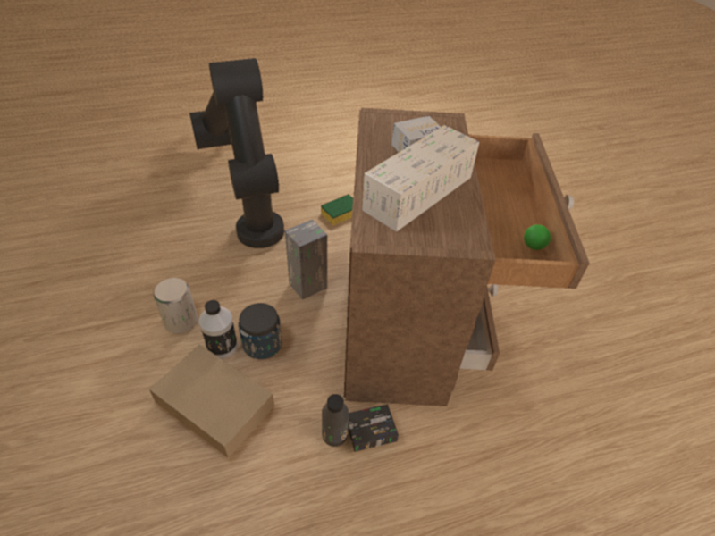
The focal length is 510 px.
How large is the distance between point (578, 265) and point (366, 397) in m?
0.48

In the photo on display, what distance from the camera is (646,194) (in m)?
1.57

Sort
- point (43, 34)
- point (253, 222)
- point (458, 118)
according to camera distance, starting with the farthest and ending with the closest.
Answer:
point (43, 34)
point (253, 222)
point (458, 118)

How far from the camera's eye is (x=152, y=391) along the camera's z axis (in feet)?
3.22

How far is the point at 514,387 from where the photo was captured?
42.42 inches

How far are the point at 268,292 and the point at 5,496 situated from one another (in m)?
0.62

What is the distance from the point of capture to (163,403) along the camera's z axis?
0.99 metres

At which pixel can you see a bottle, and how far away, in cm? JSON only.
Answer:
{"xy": [218, 330], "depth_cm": 102.8}

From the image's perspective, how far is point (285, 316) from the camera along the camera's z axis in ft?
3.88

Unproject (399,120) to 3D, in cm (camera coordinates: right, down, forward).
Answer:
(8.1, -28.8, 99.8)

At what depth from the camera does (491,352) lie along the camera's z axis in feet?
3.13

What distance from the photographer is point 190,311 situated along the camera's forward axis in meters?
1.11

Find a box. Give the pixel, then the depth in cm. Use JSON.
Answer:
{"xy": [372, 428], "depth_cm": 97.0}

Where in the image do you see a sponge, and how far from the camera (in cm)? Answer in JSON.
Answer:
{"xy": [338, 209], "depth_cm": 141.0}

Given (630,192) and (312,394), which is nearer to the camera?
(312,394)

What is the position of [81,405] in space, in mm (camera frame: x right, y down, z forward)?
(-544, 271, 1009)

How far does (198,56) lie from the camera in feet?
6.91

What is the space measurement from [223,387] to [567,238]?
0.68 meters

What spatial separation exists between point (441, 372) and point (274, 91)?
1.38 m

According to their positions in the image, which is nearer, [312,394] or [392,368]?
[392,368]
